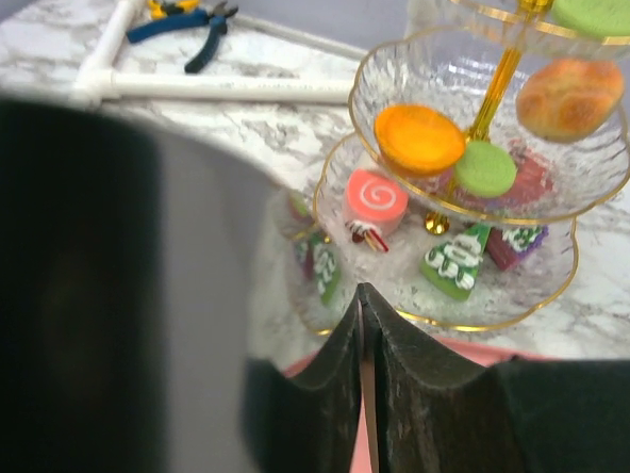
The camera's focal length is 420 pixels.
* **distance from the surface at <403, 362> to the surface at <22, 3> (centimeters):** 82.2
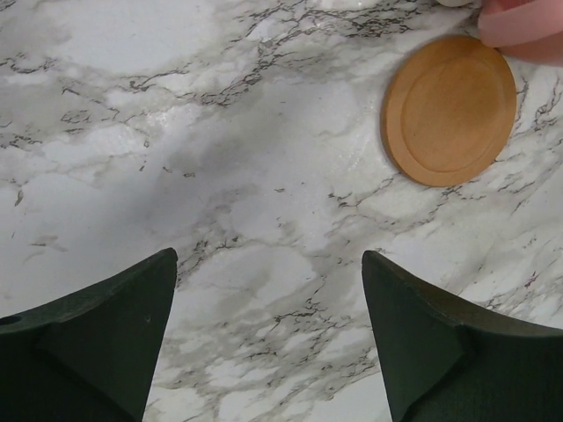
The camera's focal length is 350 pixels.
* **distance from the surface at <504, 248> to the surface at <447, 44> (centimeters):** 15.5
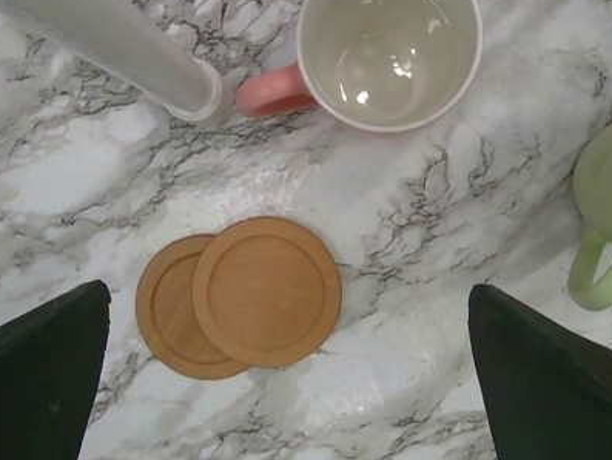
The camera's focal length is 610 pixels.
* **distance from the surface at <410, 360> to the surface at <306, 56> (centimeters):** 19.8
